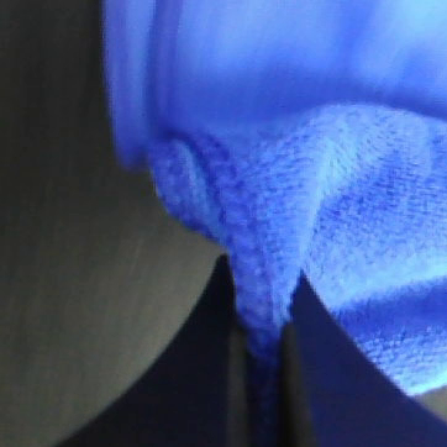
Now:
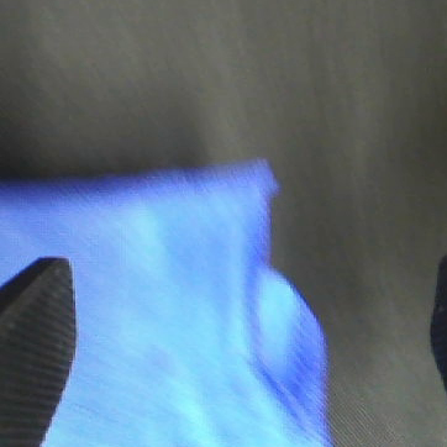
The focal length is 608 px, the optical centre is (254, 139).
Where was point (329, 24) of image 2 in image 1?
out of view
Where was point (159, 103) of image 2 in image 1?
out of view
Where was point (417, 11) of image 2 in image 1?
out of view
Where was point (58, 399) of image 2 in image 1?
on the gripper
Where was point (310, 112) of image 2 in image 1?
out of view
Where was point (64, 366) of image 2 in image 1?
on the gripper
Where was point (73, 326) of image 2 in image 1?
on the gripper
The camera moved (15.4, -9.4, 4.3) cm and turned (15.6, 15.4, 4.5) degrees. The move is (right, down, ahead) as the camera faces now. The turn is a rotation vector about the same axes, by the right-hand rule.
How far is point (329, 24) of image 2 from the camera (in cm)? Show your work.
Same point in image 1: out of view, so can't triangulate
Estimated depth ≈ 33.8 cm
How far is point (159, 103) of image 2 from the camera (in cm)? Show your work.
Same point in image 1: out of view, so can't triangulate
Estimated depth ≈ 26.9 cm
